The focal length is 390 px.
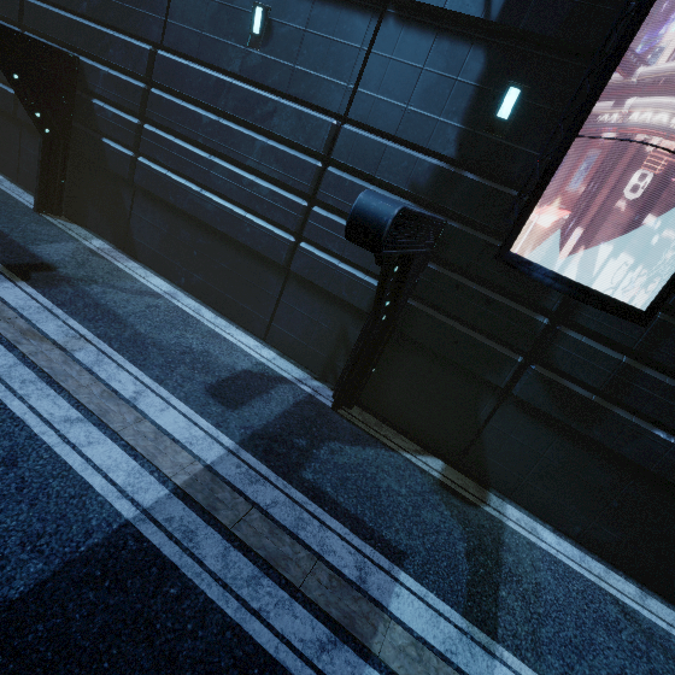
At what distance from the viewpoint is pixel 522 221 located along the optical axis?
7.08m

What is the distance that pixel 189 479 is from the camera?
606 centimetres

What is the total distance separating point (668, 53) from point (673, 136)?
4.12 feet

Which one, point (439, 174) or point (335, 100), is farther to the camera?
point (335, 100)

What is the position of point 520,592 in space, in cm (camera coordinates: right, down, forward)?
(314, 438, 674)

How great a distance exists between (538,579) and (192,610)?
20.0 ft

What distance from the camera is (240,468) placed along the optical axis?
6677mm

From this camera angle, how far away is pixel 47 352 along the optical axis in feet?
23.7

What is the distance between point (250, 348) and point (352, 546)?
5757 millimetres

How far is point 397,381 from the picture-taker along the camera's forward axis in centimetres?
950

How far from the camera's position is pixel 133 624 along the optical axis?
4.21m

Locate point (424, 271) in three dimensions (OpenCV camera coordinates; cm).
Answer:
(191, -144, 844)

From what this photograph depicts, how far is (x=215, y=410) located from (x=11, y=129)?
14360mm

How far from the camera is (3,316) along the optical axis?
762 centimetres

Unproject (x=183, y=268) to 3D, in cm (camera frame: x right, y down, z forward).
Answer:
(-468, -212, 1165)

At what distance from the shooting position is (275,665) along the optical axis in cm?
440

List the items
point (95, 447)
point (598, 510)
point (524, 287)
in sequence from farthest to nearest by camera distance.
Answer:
point (598, 510) → point (524, 287) → point (95, 447)

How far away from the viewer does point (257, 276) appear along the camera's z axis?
10584mm

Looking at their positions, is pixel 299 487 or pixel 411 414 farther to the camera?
pixel 411 414

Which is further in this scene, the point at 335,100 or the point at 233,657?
the point at 335,100

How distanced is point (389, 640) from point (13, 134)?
62.1 ft

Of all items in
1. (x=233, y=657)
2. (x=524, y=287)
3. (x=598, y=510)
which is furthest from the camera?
(x=598, y=510)

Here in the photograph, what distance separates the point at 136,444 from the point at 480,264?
719 cm
